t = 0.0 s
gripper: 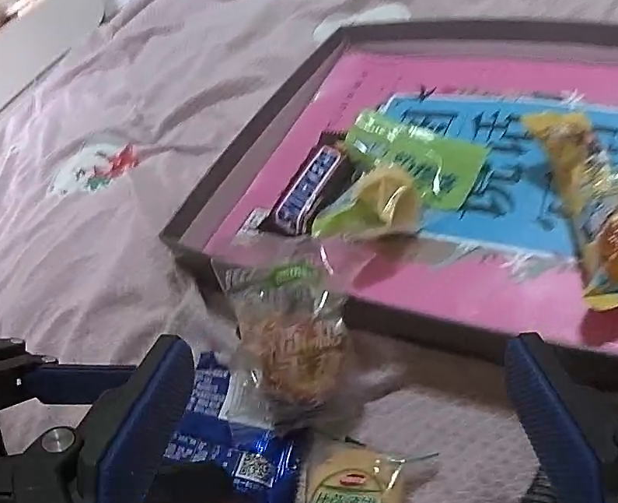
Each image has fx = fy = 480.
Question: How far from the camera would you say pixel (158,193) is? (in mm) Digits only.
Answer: 324

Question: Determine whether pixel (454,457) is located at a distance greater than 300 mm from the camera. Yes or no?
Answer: No

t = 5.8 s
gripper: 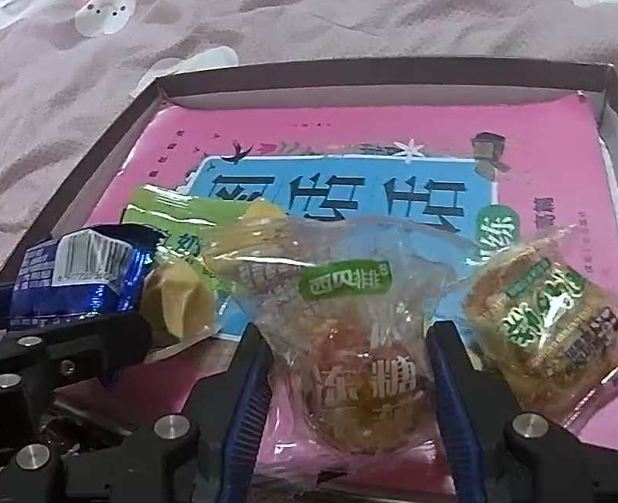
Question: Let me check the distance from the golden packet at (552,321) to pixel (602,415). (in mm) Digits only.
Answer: 41

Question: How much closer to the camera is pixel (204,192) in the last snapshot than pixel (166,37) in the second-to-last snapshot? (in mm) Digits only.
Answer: 262

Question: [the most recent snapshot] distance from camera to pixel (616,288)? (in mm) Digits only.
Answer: 159

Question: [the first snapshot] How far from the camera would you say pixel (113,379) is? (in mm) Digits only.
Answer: 203

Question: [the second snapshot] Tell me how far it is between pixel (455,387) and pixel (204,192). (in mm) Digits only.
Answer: 200

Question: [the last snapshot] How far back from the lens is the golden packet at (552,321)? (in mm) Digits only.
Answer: 131

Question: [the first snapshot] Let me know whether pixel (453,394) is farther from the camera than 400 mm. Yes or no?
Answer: No

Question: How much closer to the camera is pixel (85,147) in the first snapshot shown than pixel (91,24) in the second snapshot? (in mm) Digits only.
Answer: 81

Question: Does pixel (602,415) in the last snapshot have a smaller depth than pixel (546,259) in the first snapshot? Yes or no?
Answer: Yes

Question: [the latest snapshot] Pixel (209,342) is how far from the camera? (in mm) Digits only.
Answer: 192

